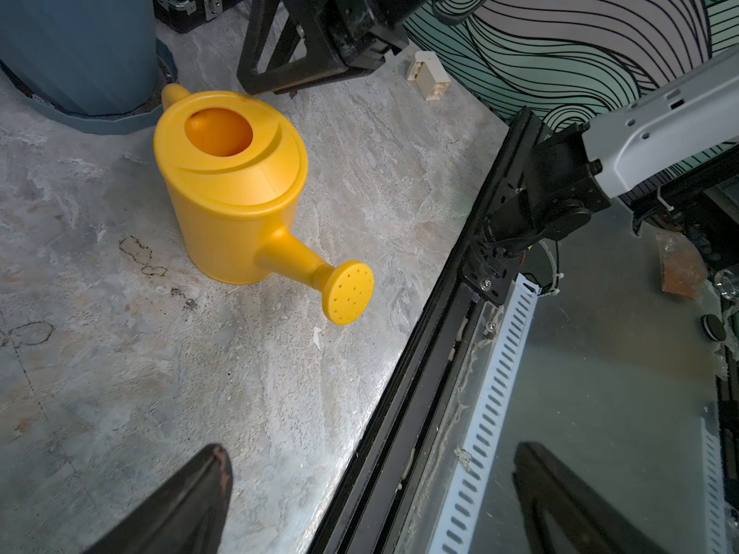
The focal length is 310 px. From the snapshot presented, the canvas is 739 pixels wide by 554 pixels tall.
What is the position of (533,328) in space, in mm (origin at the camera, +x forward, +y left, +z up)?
(410, -218, -65)

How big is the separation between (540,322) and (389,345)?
0.23 m

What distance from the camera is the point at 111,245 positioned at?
272 millimetres

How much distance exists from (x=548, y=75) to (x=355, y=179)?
1.413 ft

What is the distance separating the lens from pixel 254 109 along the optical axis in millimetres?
216

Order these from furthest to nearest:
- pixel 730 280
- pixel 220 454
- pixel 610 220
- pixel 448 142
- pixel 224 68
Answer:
1. pixel 730 280
2. pixel 610 220
3. pixel 448 142
4. pixel 224 68
5. pixel 220 454

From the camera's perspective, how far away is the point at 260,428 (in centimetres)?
26.4

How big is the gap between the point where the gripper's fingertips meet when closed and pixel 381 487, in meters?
0.23

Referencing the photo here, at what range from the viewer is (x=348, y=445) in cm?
28.4

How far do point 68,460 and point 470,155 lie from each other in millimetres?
553

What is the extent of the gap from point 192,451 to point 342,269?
18.5cm

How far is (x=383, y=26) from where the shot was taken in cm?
17.8

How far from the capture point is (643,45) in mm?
478

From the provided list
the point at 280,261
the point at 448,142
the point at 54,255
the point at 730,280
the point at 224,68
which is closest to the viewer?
the point at 280,261

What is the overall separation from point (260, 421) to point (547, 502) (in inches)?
9.54

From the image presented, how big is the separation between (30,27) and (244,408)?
297 mm

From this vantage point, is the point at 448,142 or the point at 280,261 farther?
the point at 448,142

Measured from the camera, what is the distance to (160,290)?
0.898ft

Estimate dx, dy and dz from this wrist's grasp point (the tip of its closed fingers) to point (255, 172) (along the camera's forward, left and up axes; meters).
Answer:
(0.104, 0.073, 0.114)

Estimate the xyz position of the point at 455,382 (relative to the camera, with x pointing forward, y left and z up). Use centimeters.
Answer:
(34.4, -9.6, -11.1)

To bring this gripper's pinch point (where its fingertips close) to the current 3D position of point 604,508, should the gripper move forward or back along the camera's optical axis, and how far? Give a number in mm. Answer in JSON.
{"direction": "back", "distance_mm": 29}

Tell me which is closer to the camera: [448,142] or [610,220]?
[448,142]

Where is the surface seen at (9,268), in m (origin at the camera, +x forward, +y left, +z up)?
(0.242, 0.278, 0.006)

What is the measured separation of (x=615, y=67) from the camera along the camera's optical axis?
1.674ft

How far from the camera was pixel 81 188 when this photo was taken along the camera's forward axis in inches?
11.01

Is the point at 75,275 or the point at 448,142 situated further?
the point at 448,142

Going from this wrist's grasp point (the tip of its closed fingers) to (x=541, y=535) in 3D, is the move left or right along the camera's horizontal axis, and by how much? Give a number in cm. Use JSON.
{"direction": "right", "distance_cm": 4.4}
